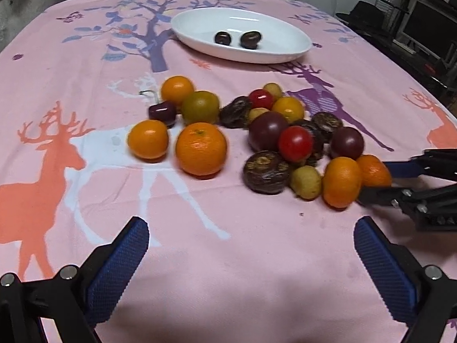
Relative to the white plate @ (282, 43), the dark brown round fruit @ (266, 173) in camera depth is closer.
the on-screen vertical direction for getting the white plate @ (282, 43) to the dark brown round fruit @ (266, 173) is down
